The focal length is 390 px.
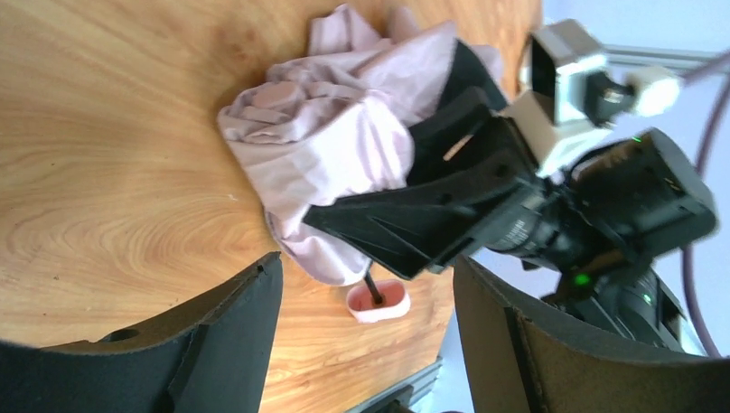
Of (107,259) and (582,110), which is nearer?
(107,259)

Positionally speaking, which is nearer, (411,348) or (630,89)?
(630,89)

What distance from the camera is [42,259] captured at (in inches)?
5.77

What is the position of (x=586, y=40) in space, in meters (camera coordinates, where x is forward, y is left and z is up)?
(0.185, -0.107, 0.080)

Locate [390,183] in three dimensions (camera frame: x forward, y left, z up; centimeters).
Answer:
(21.8, -1.4, 1.3)

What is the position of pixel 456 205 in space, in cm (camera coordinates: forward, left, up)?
(20.4, -4.8, 0.0)

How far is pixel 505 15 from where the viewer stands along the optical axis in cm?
54.2

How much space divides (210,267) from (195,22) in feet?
0.409

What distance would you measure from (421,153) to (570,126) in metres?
0.084

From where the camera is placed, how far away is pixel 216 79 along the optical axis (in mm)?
189

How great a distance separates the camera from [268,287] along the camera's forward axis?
0.408 feet

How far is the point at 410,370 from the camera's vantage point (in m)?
0.637

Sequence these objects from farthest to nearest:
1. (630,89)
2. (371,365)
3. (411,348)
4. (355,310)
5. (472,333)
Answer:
(411,348)
(371,365)
(355,310)
(630,89)
(472,333)

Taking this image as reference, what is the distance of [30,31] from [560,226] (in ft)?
0.901

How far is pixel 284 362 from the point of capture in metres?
0.308

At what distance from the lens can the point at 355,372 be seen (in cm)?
44.0

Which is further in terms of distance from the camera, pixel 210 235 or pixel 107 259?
pixel 210 235

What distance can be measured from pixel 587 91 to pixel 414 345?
51.2 cm

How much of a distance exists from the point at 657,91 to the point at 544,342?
16.8 cm

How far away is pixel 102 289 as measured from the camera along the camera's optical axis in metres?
0.169

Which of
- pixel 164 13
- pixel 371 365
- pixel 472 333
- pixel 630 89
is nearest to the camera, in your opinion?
pixel 472 333

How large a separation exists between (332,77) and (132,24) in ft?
0.311

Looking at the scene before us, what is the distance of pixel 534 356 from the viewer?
75mm
